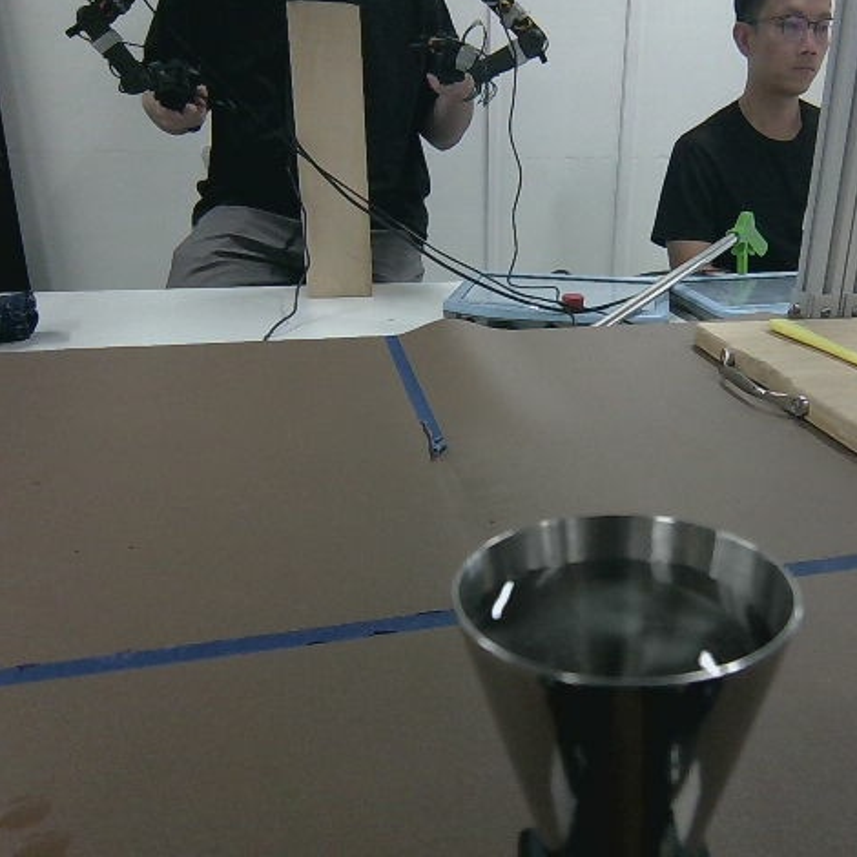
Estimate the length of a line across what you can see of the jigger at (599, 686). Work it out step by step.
Real span ≈ 3.7 cm
Endpoints: (482, 686), (768, 686)
Span in the image = 768 − 482 = 286 px
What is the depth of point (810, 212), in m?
0.74
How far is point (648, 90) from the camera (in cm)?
261.1
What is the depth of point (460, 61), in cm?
129.8
